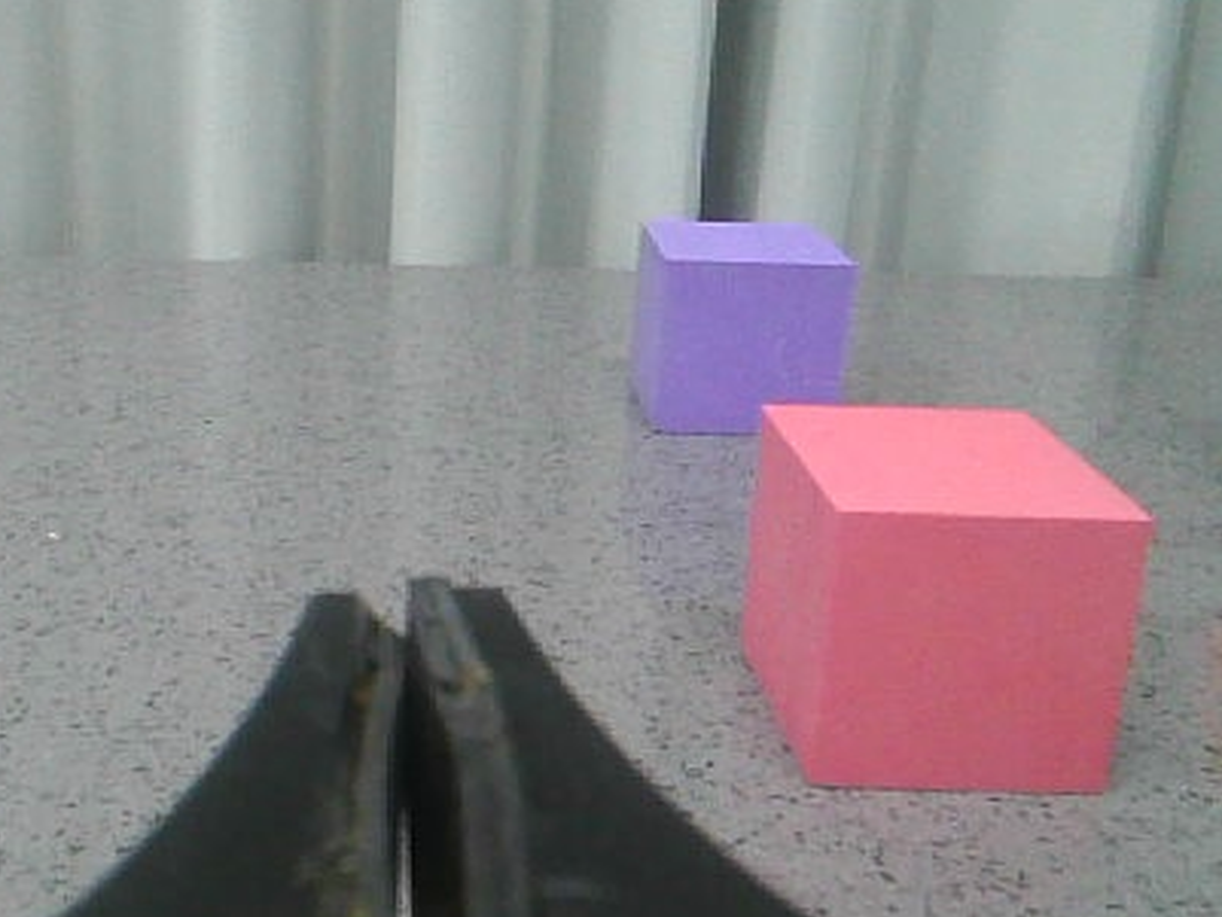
<question>Distance of the red block at (949, 562) relative to the purple block at (745, 303) (m)?</question>
<answer>0.203</answer>
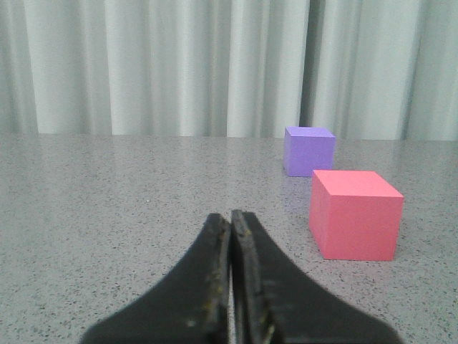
<question>Distance of the purple block at (309, 146) relative to the red block at (355, 206) (m)?</question>
<answer>0.203</answer>
